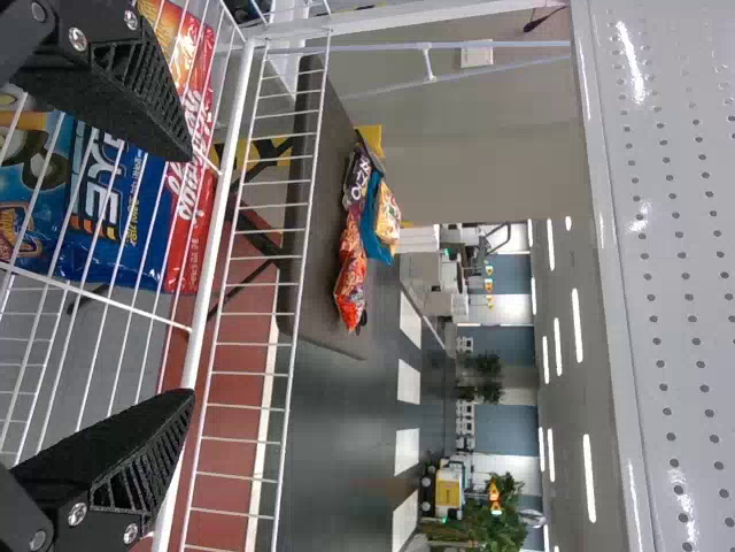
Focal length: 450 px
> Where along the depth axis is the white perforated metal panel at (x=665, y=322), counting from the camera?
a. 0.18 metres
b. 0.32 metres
b.
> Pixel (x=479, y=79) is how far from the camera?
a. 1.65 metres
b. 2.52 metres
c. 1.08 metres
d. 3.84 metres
a.
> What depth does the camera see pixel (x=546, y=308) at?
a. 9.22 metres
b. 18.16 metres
a.
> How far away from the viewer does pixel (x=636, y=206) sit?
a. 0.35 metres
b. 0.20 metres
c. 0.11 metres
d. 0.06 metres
a.
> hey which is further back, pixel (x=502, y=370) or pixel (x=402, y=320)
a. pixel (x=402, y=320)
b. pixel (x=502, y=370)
b.
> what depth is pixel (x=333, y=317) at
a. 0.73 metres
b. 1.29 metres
b.
